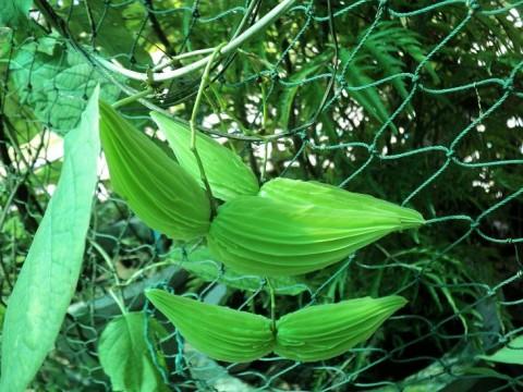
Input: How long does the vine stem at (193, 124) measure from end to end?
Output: roughly 7.5cm
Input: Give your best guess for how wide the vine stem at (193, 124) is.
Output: roughly 0.3cm
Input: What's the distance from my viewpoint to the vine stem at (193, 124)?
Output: roughly 45.3cm
